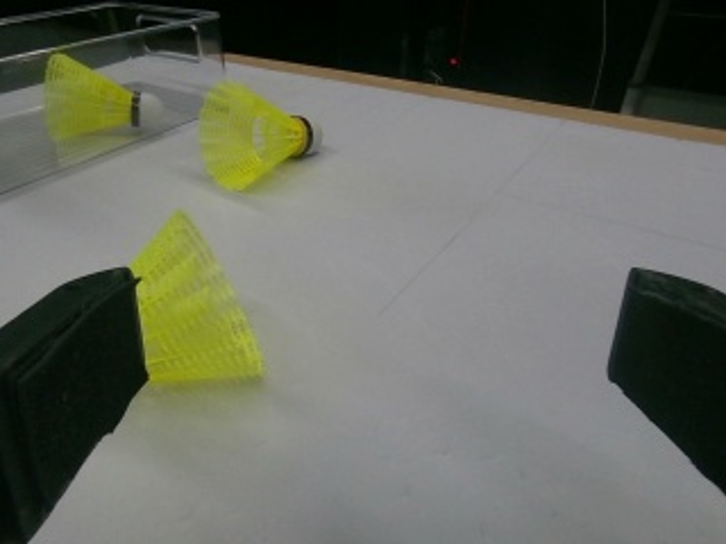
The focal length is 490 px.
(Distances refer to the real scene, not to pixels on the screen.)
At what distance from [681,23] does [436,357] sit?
124.9 centimetres

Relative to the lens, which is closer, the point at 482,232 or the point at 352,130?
the point at 482,232

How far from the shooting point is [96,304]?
0.07m

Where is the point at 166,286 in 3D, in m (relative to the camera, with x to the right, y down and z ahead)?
(-0.063, 0.005, 0.156)

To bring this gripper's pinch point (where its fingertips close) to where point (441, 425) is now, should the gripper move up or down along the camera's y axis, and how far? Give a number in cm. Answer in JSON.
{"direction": "down", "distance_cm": 4.5}

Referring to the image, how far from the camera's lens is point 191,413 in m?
0.17

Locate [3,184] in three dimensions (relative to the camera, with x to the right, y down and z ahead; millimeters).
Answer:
(-222, -54, 290)

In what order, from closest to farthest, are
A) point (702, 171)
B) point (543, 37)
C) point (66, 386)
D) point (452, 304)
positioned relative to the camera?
point (66, 386) < point (452, 304) < point (702, 171) < point (543, 37)

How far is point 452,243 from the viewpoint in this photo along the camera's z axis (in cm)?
25.5

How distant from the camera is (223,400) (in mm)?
173

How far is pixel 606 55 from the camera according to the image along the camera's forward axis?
1.17 meters

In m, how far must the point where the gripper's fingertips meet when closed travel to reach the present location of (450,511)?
0.07

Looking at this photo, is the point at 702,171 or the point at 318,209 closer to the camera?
the point at 318,209

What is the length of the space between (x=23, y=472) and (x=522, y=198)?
0.28 meters

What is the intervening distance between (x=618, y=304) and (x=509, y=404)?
80 mm

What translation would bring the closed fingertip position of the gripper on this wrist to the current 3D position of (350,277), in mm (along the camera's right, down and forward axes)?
(-8, -4, 118)

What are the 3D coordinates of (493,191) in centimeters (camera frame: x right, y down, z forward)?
(7.8, -4.8, 30.0)

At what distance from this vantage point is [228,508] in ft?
0.46

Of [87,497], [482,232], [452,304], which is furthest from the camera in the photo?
[482,232]

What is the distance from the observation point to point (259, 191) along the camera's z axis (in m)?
0.30

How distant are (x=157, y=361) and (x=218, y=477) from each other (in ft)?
0.15

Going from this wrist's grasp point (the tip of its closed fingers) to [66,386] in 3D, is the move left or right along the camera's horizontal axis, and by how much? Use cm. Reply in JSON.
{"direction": "left", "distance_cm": 4.2}

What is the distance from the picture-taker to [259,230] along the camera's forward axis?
0.26 meters

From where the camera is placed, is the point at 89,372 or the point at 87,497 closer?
the point at 89,372

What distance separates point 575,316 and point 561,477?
79mm

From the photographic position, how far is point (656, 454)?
0.526 ft

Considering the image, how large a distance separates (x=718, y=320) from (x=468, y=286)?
0.15m
